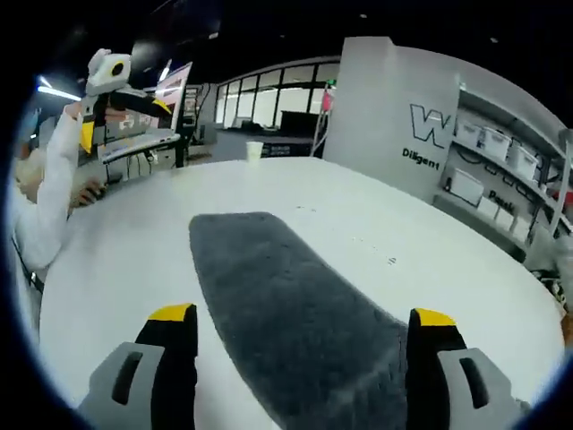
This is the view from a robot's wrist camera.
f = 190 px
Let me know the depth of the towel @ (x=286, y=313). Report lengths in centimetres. about 18.5 centimetres
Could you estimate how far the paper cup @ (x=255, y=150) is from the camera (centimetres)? about 71.2 centimetres
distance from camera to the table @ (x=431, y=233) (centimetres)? about 43.8 centimetres
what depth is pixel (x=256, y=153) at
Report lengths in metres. about 0.720 metres
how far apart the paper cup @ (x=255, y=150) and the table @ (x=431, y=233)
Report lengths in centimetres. about 68.9 centimetres
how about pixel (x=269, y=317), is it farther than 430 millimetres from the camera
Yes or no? no
